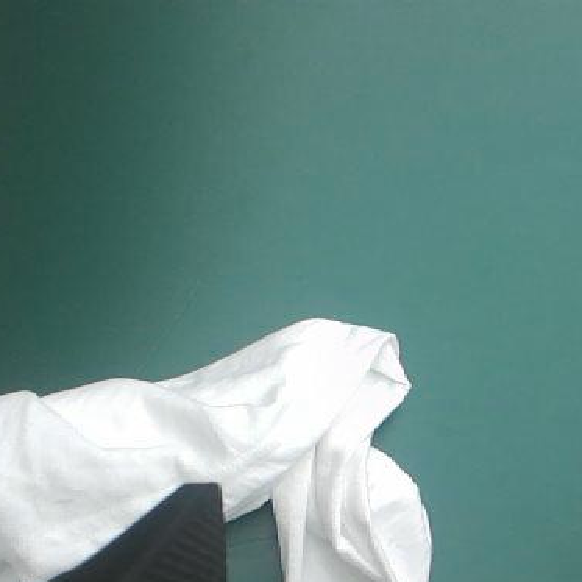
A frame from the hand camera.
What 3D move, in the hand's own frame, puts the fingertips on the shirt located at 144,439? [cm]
Move the gripper 11.7 cm left, 8.7 cm down and 19.7 cm forward.
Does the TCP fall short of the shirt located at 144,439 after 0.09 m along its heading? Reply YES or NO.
YES
